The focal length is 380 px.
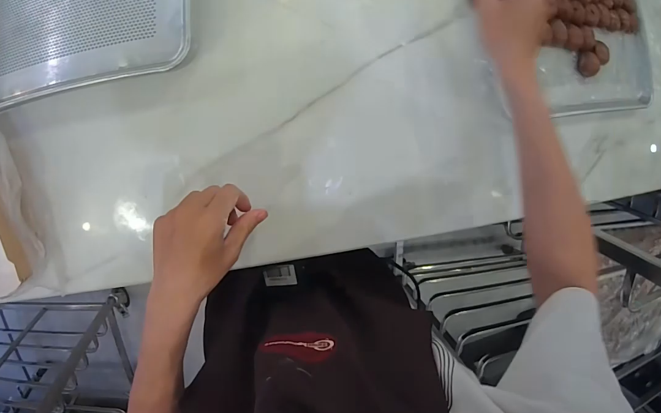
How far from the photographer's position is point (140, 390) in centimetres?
30.8

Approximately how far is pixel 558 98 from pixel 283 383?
1.712 feet

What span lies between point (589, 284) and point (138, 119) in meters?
0.54

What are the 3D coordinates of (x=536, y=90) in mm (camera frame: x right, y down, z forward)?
(195, -112, 307)

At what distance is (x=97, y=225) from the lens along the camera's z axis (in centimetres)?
42.4

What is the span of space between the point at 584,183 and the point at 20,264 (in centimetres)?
86.4

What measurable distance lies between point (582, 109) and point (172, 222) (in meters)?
0.59

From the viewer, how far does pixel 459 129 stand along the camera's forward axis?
1.590ft

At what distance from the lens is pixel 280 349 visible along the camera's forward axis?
0.34 meters

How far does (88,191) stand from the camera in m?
0.42

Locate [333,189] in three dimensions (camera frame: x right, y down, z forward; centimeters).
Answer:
(0.3, -2.1, 47.1)

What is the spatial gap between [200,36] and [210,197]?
208 millimetres

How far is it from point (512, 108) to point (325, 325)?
0.29m

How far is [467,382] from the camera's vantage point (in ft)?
0.88

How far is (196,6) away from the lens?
391mm

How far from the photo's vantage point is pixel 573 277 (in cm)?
30.9

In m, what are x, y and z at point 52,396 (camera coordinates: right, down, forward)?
(-0.740, 0.495, 0.703)

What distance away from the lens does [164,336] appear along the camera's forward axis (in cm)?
30.6
